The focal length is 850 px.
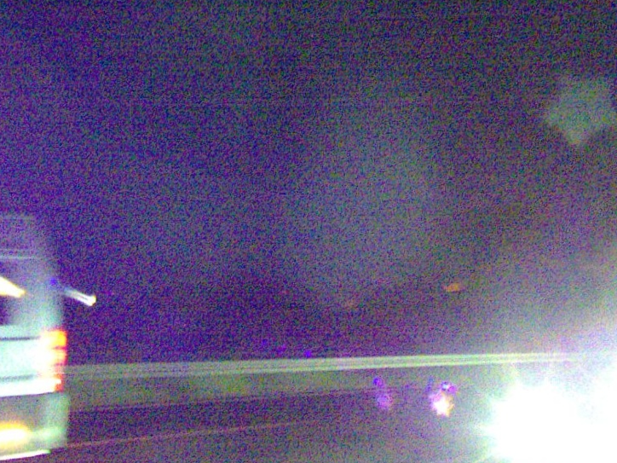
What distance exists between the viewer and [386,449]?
10.3 meters

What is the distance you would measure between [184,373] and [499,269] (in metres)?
21.3

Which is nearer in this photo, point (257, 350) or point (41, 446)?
point (41, 446)

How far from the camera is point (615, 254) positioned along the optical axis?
137 ft

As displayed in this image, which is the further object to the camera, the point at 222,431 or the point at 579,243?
the point at 579,243

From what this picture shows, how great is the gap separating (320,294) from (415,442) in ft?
46.9

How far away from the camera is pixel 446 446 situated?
35.3 ft

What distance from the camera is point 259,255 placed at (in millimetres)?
25942

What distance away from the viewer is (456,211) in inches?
1470

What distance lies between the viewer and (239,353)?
22510mm

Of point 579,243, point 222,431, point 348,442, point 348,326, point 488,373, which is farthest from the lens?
point 579,243

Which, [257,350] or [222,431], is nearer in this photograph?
[222,431]

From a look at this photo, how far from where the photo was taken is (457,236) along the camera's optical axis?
3477 cm

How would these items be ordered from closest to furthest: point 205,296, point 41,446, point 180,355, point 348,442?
point 41,446 < point 348,442 < point 180,355 < point 205,296

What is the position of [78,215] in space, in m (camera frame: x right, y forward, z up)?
(-2.13, 7.74, 0.15)

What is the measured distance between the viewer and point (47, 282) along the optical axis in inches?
287

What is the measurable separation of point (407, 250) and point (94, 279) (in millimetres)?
30362

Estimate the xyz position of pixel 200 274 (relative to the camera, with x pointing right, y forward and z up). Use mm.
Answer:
(-3180, 24736, -1227)

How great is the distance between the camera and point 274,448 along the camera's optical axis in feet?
33.4

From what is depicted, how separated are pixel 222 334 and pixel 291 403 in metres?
6.91

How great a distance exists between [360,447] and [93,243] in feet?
15.2

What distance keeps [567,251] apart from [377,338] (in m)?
17.9

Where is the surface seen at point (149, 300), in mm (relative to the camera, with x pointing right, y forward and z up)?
(-4865, 25465, -2021)
